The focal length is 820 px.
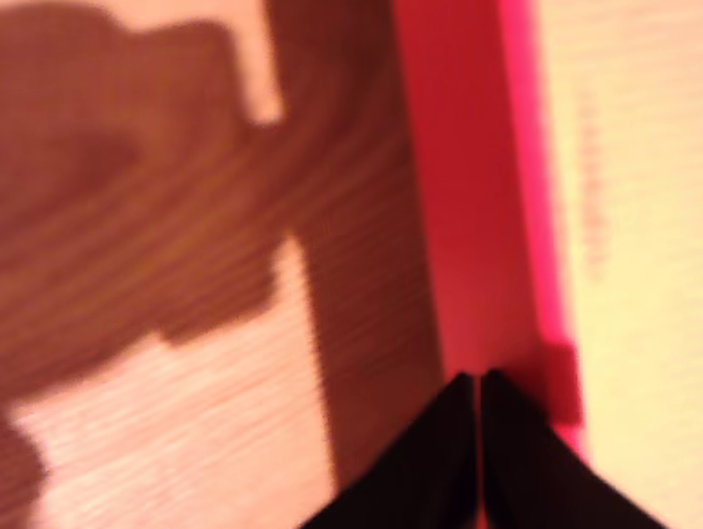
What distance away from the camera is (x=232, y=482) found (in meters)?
0.21

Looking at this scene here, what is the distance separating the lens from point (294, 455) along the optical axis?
21.6 centimetres

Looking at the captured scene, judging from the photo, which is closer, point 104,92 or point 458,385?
point 458,385

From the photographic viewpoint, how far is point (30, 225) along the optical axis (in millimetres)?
182

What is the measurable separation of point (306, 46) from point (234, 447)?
0.327 ft

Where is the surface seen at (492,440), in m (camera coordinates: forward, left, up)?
(0.106, -0.018, -0.023)

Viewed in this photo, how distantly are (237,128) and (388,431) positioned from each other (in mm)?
91

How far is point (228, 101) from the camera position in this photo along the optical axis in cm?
19.6

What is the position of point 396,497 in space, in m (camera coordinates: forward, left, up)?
(0.093, -0.005, -0.026)

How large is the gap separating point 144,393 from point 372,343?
0.06 meters

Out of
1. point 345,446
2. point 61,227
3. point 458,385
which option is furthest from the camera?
point 345,446

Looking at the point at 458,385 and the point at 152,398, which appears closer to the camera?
the point at 458,385

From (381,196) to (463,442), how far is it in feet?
0.39

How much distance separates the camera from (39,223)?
0.18m

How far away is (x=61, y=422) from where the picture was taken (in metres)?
0.19

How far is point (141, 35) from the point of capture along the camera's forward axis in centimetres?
18.6

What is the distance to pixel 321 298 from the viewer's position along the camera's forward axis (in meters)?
0.21

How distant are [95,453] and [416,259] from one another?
9.0cm

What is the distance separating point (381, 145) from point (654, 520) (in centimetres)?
14.6

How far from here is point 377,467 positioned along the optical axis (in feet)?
0.33

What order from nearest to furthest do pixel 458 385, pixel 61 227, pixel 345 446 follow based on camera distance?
pixel 458 385 < pixel 61 227 < pixel 345 446

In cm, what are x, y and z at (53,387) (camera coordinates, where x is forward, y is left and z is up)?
(18.8, 6.3, -2.6)
